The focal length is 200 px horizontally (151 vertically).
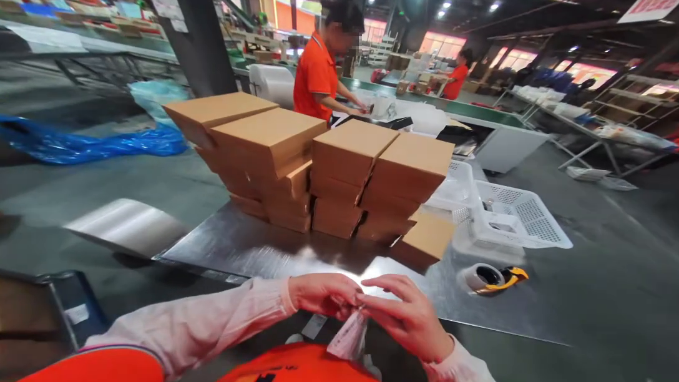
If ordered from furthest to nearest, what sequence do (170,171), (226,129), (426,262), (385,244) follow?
1. (170,171)
2. (385,244)
3. (426,262)
4. (226,129)

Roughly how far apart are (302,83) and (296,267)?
4.224 ft

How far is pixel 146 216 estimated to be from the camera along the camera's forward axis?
115.7 centimetres

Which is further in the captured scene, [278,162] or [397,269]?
[397,269]

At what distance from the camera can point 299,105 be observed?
1.321 metres

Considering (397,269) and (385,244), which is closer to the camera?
(397,269)

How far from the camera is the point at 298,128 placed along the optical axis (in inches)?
17.12

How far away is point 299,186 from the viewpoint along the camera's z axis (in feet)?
1.728

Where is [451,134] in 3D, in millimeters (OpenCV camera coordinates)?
(592, -395, 1021)

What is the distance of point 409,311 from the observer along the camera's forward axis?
8.48 inches

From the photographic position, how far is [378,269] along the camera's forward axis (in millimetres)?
614

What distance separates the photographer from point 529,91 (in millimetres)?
4163

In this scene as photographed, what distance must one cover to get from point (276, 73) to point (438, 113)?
140.1cm

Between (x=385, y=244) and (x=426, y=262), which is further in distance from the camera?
(x=385, y=244)

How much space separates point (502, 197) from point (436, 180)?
2.617 ft

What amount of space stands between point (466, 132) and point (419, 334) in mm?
1203

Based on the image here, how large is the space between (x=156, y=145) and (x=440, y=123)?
2727 mm

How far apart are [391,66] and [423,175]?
25.249 feet

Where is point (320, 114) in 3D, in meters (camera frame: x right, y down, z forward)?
(-0.124, -0.693, 1.430)

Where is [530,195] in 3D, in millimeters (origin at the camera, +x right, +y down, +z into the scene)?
(884, 28, 843)

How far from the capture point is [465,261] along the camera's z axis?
652mm

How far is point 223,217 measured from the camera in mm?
735

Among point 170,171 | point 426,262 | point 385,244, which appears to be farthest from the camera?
point 170,171
